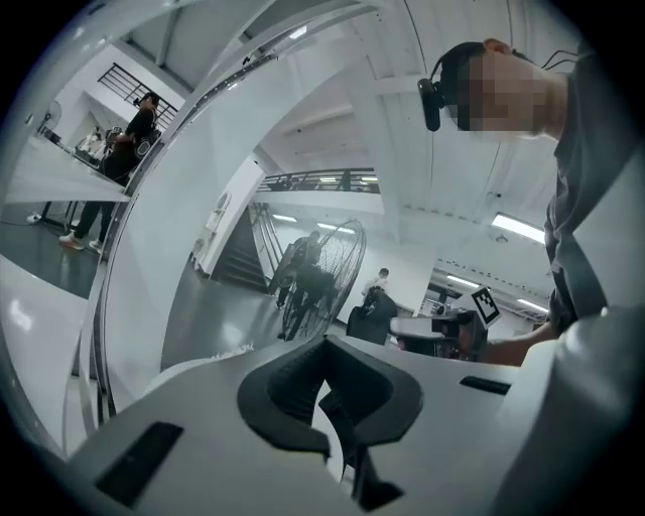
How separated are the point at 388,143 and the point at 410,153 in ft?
1.081

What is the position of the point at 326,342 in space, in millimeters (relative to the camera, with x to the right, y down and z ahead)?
(3, 57, 98)

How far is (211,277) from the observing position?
218.5cm

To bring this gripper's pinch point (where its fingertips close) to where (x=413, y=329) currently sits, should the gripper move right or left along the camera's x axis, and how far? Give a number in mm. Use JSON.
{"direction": "right", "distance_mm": 126}

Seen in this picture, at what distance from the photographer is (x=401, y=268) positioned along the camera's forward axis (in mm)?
3230

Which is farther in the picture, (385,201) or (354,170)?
(354,170)

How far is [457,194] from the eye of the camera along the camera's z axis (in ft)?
5.300

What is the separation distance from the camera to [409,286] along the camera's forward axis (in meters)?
3.043

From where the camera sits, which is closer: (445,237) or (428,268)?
(445,237)

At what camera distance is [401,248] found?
11.053ft

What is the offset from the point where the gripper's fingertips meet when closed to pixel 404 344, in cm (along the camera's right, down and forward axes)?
(12.7, 8.5, 10.2)

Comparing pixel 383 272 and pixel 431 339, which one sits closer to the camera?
pixel 431 339

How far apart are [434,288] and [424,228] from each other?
3.162 meters

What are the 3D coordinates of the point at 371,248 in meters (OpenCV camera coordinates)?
(1.227, -0.273, 3.662)

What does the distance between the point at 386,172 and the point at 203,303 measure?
117.61 inches

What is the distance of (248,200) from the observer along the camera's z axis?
2.340 metres

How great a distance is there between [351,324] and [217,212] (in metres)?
2.965

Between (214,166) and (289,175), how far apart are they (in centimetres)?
517.8

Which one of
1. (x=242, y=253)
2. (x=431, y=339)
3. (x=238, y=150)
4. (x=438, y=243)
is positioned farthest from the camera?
(x=242, y=253)

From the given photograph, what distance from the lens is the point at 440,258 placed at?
3340 millimetres

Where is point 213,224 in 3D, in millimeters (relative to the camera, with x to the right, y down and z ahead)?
(-1956, -636, 2378)

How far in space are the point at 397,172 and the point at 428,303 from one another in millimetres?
4561

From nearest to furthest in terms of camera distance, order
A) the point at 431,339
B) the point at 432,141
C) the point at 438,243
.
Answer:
1. the point at 431,339
2. the point at 432,141
3. the point at 438,243

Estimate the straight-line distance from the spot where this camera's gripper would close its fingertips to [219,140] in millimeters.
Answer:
585

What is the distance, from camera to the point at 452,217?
2055 mm

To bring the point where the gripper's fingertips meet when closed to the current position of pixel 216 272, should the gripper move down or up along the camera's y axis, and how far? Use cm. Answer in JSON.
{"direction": "down", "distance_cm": 16.8}

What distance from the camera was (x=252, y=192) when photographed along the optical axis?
7.739 ft
